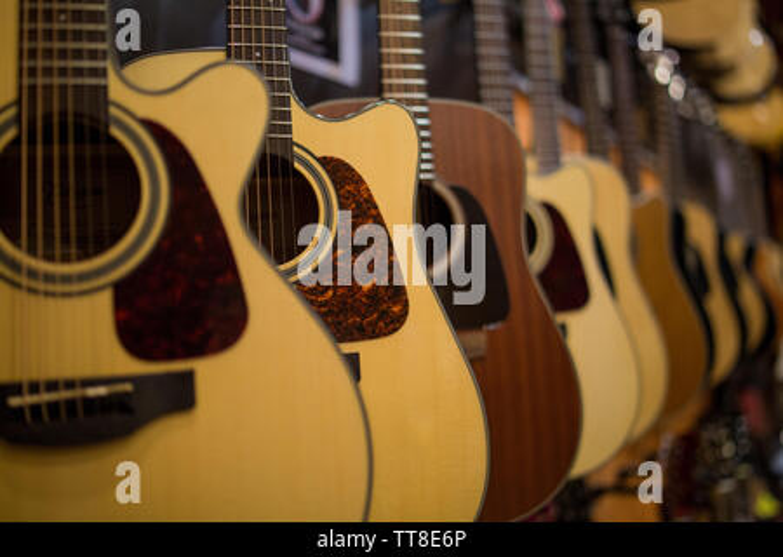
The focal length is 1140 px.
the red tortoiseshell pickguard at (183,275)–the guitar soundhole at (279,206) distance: 13.6cm
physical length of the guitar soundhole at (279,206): 9.7cm
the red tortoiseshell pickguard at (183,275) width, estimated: 9.4cm
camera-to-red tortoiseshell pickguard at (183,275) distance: 93.4cm
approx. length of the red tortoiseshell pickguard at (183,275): 18.0cm
